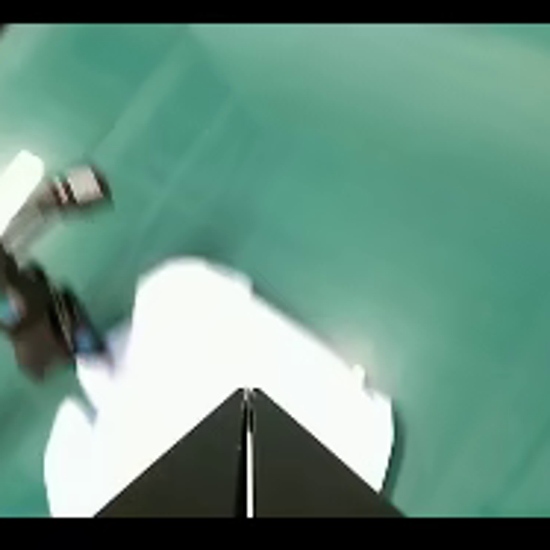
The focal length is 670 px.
How far off is the spot at <327, 395> from whoever took this picture? Use mm. No need to be exact. Tell me briefly.
=> Approximately 553 mm.
How far off is the spot at <310, 239> from whoever took this picture? Use mm. No need to be exact. Tell me briefly.
=> Approximately 630 mm.
How far off is the spot at <163, 98> from whoever took this picture? Use mm. No need to be exact. Tell me briefly.
=> Approximately 743 mm.
How far off is the spot at <292, 204> from whoever took this picture? Use mm. No need to be exact. Tell me briefly.
=> Approximately 646 mm.
How far off is the spot at <157, 236> from whoever took this picture? Use mm. No need to be exact. Tell me briefly.
=> Approximately 685 mm.
How far off is the spot at <22, 63> from whoever took this picture? Use mm. No need to be exact. Tell me briefly.
=> Approximately 840 mm.
